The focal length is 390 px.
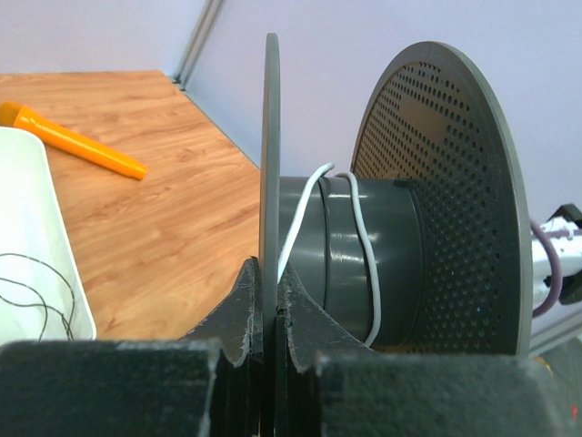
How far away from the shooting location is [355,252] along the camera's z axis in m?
0.16

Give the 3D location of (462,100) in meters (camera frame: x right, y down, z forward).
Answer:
(0.060, -0.042, 0.141)

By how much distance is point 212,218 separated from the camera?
0.72 m

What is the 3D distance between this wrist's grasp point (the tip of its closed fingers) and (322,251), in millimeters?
22

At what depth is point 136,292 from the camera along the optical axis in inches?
21.30

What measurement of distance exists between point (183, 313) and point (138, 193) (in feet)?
0.77

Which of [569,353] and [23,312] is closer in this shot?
[23,312]

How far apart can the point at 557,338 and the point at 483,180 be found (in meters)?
0.80

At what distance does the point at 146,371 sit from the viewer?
3.3 centimetres

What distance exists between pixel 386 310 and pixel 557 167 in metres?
0.71

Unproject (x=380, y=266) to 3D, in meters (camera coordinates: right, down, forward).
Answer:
(0.035, 0.019, 0.158)

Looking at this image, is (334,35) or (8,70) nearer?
(8,70)

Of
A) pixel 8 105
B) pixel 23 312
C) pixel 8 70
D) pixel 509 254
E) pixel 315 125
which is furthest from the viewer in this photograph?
pixel 315 125

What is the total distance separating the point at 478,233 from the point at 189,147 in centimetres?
77.4

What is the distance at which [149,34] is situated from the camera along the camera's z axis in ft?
2.83

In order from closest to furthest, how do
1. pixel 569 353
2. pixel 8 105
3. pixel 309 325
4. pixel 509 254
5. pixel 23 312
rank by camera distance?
pixel 309 325, pixel 509 254, pixel 23 312, pixel 8 105, pixel 569 353

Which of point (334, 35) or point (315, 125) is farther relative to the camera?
point (315, 125)

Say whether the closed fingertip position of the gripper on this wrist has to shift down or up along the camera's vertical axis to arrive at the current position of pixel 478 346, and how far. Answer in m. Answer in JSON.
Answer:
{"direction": "down", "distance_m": 0.021}

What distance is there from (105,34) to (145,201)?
383 millimetres

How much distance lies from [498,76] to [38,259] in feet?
2.58

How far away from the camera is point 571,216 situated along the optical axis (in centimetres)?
51.5

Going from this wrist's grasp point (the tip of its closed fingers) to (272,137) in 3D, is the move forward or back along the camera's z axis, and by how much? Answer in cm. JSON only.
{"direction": "back", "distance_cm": 4.3}

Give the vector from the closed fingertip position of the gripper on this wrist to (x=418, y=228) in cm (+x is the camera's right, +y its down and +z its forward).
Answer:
(6.0, -1.5, 1.5)

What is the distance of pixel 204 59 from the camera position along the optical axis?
3.291 ft

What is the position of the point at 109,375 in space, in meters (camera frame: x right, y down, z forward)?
(-0.015, 0.013, 0.033)

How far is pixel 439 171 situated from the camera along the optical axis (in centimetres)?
15.3

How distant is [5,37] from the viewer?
632 mm
